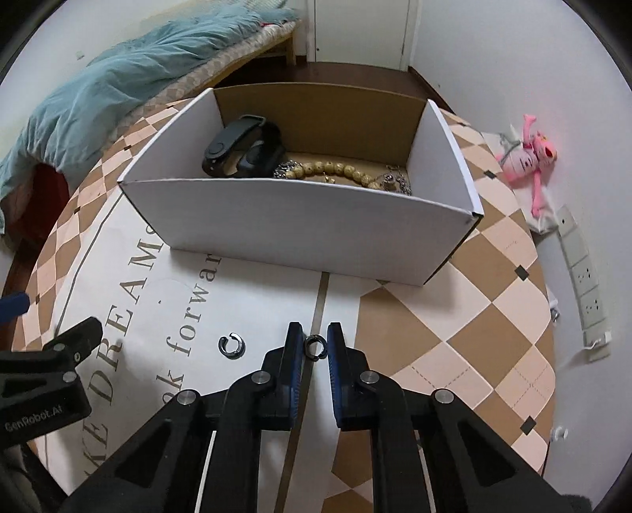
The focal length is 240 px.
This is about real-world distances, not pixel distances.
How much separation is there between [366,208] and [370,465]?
0.127 metres

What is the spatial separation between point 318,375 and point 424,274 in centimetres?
8.0

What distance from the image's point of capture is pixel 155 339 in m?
0.126

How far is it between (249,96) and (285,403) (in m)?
0.206

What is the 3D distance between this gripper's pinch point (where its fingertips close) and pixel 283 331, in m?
0.018

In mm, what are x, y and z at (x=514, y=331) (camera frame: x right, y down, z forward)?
(141, 45, 124)

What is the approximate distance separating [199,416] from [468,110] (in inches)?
57.23

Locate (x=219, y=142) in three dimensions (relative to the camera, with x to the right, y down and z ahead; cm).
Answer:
(-6.3, -8.3, 13.8)

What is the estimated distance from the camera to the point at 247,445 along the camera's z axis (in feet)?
0.161

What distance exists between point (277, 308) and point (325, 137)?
0.472 feet

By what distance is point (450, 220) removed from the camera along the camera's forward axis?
0.285ft

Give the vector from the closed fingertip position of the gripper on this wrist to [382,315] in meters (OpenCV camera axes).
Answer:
(0.038, -0.009, 0.005)

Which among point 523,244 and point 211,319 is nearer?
point 211,319

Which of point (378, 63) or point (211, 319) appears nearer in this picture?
point (211, 319)

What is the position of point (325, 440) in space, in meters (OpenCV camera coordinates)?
(0.006, 0.089, 0.102)

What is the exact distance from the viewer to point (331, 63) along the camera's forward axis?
1616mm

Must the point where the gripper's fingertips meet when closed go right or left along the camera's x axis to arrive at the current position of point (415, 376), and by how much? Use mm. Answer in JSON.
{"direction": "right", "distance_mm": 55}

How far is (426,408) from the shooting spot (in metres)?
0.066

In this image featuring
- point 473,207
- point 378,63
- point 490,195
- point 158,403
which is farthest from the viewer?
point 378,63

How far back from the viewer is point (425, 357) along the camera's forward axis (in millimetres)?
121

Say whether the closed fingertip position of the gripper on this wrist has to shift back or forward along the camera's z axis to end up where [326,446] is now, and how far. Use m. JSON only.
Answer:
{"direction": "back", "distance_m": 0.029}

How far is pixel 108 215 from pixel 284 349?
0.231 meters

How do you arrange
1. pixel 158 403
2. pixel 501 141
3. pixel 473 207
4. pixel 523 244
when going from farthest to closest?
pixel 501 141 > pixel 523 244 > pixel 158 403 > pixel 473 207

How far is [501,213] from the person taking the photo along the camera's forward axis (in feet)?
0.571

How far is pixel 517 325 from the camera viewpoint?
0.125 meters

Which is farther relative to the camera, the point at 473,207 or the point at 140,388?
the point at 140,388

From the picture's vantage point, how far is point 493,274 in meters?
0.145
